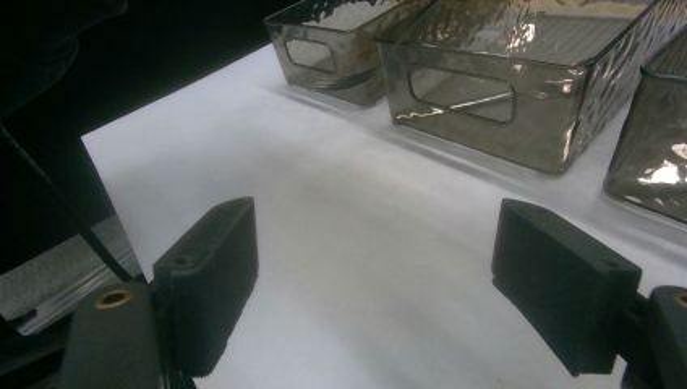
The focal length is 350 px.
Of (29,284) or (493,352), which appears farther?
(29,284)

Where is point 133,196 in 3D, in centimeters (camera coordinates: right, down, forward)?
(-19.9, 0.2, 33.3)

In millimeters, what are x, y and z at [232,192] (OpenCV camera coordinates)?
(-95, -2, 302)

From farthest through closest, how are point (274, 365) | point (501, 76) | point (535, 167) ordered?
1. point (535, 167)
2. point (501, 76)
3. point (274, 365)

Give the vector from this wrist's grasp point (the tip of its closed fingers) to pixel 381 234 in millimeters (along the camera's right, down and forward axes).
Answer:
(16, 19, 118)

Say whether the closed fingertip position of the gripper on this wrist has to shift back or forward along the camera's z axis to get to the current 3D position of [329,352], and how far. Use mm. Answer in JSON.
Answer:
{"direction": "forward", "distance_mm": 69}

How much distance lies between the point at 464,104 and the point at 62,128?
3.969ft

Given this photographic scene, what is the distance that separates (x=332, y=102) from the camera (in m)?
0.375

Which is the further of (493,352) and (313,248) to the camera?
(313,248)

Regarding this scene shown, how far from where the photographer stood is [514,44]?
373 mm

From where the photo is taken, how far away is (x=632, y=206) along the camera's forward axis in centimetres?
20.0

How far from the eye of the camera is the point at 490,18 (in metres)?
0.367

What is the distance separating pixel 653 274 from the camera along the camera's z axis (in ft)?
0.559

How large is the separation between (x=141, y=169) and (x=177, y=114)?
0.112 meters

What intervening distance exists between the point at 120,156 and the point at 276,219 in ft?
0.837

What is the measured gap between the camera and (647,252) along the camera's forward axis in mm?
179

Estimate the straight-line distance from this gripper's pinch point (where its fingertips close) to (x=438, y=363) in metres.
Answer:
0.098

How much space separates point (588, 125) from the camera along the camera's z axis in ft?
0.729

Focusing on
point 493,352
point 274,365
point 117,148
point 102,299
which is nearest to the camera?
point 102,299

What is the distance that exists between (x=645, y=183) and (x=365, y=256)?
15.8cm

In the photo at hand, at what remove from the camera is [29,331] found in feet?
3.655

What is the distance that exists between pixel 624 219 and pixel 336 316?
0.558 feet

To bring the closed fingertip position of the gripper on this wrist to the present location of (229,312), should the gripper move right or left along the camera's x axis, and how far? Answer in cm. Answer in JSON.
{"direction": "left", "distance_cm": 3.4}

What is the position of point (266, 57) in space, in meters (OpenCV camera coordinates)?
(-0.114, -0.204, 0.525)

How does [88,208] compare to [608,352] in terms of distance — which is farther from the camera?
[88,208]

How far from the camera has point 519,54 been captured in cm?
35.6

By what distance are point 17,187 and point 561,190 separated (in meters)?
1.434
